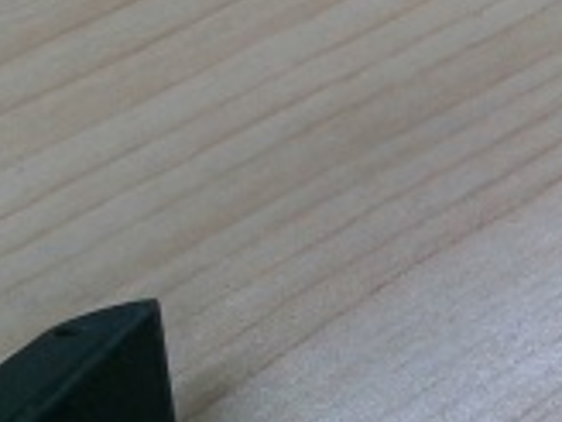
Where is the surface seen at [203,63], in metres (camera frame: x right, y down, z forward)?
(-0.014, -0.030, 0.162)

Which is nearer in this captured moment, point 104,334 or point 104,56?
point 104,334

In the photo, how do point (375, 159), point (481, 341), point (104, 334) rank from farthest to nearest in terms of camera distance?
point (375, 159)
point (481, 341)
point (104, 334)

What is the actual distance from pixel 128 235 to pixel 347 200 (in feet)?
0.129

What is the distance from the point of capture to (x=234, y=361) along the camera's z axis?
0.125 m

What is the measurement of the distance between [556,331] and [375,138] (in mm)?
51

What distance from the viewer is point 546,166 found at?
0.133 meters

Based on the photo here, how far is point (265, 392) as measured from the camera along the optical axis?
121 millimetres

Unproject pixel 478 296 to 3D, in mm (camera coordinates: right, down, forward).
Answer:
(33, 14, 122)

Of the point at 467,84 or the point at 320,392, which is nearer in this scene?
the point at 320,392

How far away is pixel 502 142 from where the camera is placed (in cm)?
13.8

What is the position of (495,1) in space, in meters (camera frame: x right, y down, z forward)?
(0.047, -0.046, 0.161)

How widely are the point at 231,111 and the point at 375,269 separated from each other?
46 mm

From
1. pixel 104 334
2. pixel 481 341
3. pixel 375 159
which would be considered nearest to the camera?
pixel 104 334

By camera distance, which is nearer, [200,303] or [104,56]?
[200,303]

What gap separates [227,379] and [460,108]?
0.222 ft

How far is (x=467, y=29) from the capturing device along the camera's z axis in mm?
158

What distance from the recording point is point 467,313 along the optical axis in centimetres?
12.1

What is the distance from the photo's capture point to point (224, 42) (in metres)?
0.164

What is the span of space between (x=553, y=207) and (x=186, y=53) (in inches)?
3.22

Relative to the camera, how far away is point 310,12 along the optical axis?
0.167 m

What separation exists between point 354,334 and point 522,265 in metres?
0.031

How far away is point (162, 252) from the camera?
138 millimetres
